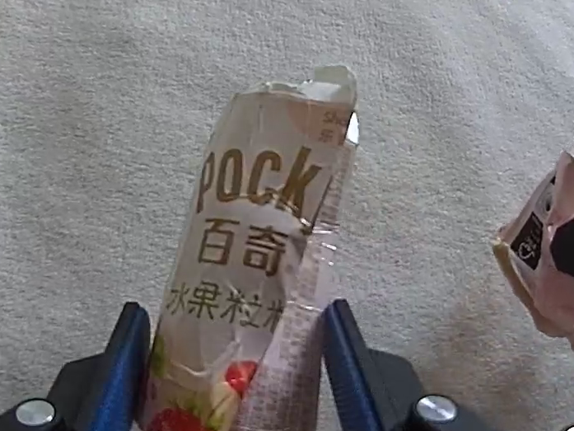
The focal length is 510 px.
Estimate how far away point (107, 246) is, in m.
0.164
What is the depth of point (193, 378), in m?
0.094
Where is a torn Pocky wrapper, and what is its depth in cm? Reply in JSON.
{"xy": [239, 319], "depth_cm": 9.8}
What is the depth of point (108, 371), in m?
0.091
